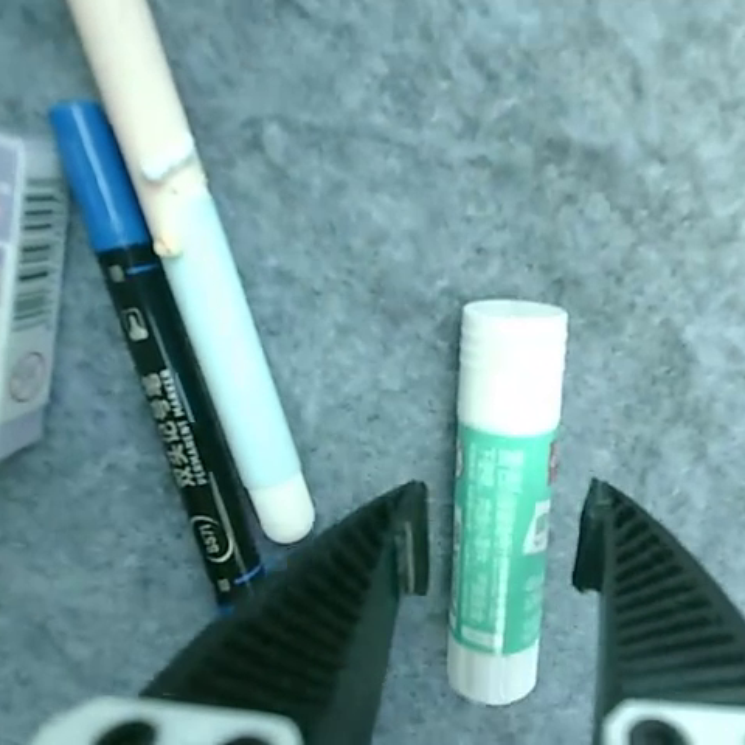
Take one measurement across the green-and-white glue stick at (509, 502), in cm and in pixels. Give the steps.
True span ≈ 1.9 cm
Edges: (454, 500), (550, 505)
Span in pixels = √((550 − 454)² + (505 − 500)²) = 96 px
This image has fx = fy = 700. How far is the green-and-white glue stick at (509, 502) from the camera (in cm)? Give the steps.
Depth = focal length × true span ÷ span in pixels = 700 × 1.9 ÷ 96 = 13.9 cm
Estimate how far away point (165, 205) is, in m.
0.124
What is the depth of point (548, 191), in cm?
13.4
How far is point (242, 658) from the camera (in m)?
0.085
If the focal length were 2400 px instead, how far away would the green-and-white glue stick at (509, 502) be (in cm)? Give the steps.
Depth = focal length × true span ÷ span in pixels = 2400 × 1.9 ÷ 96 = 47.5 cm
